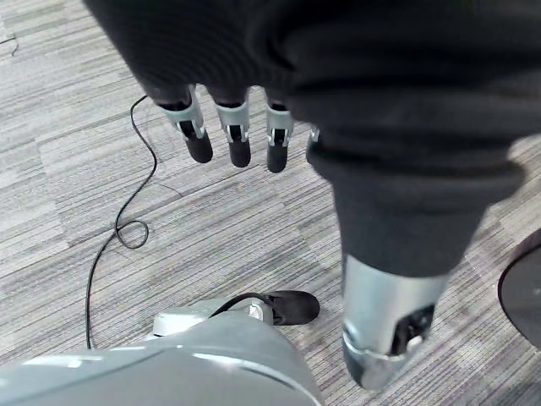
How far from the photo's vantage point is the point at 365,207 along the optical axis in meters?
0.06

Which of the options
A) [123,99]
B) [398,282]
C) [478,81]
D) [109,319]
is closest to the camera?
[478,81]

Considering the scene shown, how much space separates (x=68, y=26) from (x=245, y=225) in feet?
2.70

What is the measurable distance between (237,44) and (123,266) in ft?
1.99

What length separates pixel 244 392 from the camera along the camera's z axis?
0.16 metres

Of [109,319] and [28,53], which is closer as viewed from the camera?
[109,319]

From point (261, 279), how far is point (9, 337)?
0.50 m

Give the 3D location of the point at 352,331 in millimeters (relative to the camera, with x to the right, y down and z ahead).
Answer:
(33, 51, 110)

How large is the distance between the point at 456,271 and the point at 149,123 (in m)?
0.84

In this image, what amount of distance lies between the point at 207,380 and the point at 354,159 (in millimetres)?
172

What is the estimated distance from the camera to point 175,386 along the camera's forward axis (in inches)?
6.02

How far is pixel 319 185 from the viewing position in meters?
0.64

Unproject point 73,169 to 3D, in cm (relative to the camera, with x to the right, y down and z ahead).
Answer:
(-48.1, -10.2, 60.8)

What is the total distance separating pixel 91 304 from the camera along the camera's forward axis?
1.689ft

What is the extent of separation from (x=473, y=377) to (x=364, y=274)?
648mm

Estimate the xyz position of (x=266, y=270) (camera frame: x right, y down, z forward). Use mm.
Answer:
(-20, 128, 558)

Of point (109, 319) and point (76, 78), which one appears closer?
point (109, 319)

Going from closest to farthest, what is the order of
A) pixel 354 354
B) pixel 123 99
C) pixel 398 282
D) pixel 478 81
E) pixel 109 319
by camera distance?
1. pixel 478 81
2. pixel 398 282
3. pixel 354 354
4. pixel 109 319
5. pixel 123 99

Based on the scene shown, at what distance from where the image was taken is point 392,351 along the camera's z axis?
0.343ft

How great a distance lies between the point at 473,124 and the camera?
5.5cm

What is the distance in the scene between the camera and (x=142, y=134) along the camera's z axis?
65.7 cm

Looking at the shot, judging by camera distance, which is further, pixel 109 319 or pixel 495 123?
pixel 109 319

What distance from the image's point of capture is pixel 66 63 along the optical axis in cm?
71.1
